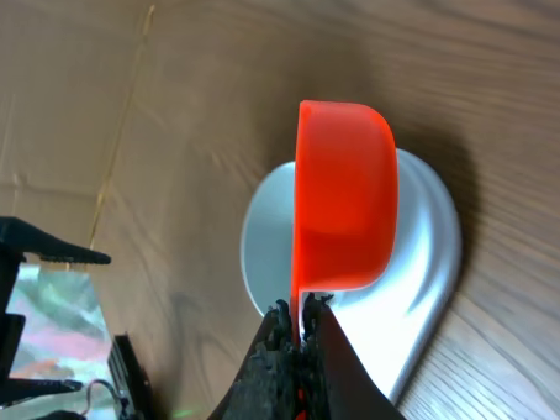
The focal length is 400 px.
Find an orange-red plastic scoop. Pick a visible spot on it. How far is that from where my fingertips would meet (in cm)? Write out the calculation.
Where the fingertips would meet: pixel (286, 342), depth ~ 9.5 cm
Orange-red plastic scoop: pixel (347, 167), depth ~ 9.8 cm
Ahead = object depth - fingertip depth = 9.8 - 9.5 = 0.3 cm
Right of the fingertips ~ 1.5 cm
Down from the fingertips ~ -4.2 cm
Straight-line distance = sqrt(ahead**2 + right**2 + down**2) = sqrt(0.3**2 + 1.5**2 + (-4.2)**2) = 4.5 cm
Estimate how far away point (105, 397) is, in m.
0.666
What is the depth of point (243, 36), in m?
0.557
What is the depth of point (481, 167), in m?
0.274
